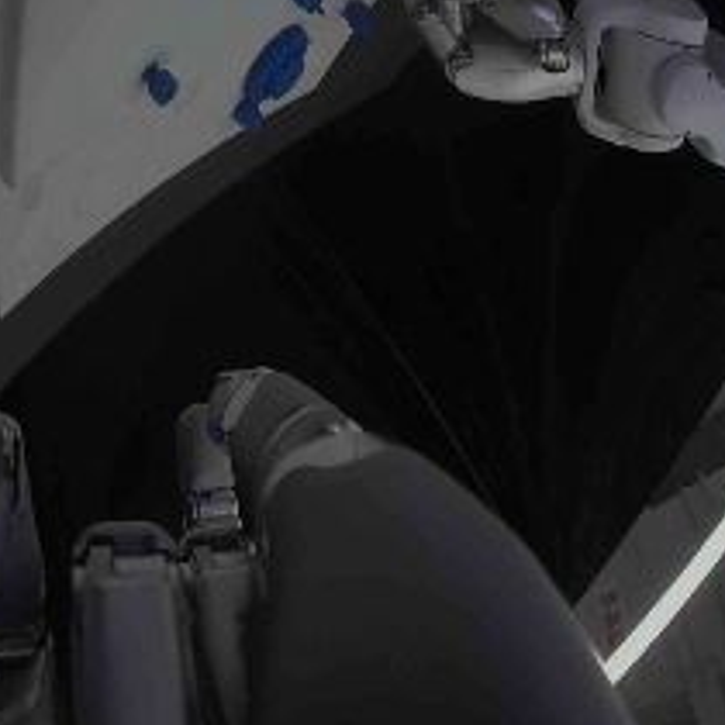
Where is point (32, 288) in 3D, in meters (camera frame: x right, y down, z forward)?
(-0.220, -0.052, 0.274)

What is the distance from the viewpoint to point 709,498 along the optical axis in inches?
79.07

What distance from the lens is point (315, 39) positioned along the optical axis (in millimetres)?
383

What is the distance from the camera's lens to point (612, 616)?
6.541ft

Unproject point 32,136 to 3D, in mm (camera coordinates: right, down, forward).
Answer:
(-126, -80, 155)

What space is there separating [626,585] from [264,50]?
2453 mm

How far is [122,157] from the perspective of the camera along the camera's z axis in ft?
0.844

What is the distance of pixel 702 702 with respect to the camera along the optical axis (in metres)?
1.496

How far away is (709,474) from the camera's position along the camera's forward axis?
6.871 feet

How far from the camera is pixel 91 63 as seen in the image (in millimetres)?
159

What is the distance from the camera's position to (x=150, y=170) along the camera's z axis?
30.4cm

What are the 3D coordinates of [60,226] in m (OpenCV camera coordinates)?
(-0.174, -0.074, 0.243)

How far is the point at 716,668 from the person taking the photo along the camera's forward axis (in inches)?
61.12
